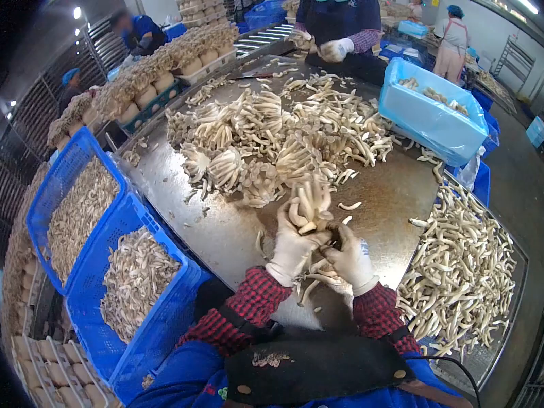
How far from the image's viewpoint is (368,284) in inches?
11.90

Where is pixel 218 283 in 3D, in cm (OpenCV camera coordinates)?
(-17.5, 25.2, 62.6)

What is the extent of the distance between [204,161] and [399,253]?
0.701m

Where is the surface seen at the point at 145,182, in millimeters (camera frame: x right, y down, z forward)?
(-559, -99, 801)

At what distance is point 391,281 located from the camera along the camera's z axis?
0.486 metres

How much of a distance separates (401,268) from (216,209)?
610 millimetres

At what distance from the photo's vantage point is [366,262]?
326 millimetres

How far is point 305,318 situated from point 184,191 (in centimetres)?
59.2

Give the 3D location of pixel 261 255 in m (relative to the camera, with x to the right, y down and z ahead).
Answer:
(-0.032, 0.146, 0.589)

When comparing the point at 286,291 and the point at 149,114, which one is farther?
the point at 149,114

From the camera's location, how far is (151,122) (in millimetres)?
991

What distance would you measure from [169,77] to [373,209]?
1.304 m

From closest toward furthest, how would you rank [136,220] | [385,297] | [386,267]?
[385,297], [386,267], [136,220]

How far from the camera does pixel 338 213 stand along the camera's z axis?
604 millimetres

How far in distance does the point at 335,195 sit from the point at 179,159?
2.137 feet

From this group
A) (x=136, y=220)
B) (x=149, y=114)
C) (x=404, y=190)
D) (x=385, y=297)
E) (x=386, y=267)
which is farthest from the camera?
(x=149, y=114)

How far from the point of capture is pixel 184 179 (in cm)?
76.8

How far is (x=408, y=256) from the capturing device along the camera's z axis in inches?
20.27

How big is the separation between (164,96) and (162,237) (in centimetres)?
97.7

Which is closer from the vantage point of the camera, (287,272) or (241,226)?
(287,272)

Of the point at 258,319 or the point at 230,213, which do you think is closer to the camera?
the point at 258,319

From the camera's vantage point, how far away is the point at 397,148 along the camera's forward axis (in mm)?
702

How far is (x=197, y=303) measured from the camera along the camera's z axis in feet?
2.091
